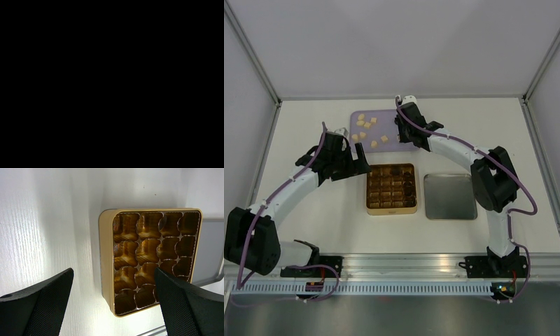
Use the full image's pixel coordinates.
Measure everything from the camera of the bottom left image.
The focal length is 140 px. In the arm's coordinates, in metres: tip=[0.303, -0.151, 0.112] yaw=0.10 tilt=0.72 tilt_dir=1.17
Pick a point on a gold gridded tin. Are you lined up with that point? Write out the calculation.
Gold gridded tin: at (106, 255)
Where the gripper would land if lowered straight down: (90, 249)
Gap right in the image ≈ 0.018 m
Gap up in the image ≈ -0.007 m
Image right, in the arm's axes = (cos(yaw), sin(yaw)) = (cos(0.10), sin(0.10)) = (0.995, 0.100)
Image up, in the arm's axes = (-sin(yaw), cos(yaw)) = (-0.100, 0.995)
Move = gap right × image right + gap up × image up = 0.018 × (0.995, 0.100) + (-0.007) × (-0.100, 0.995) = (0.019, -0.005) m
Goal = tip + move = (0.303, -0.151) + (0.019, -0.005) = (0.322, -0.156) m
Length of the move = √(0.019² + (-0.005)²) = 0.01965 m
Lined up (within 0.02 m)? 0.01965 < 0.02, so yes
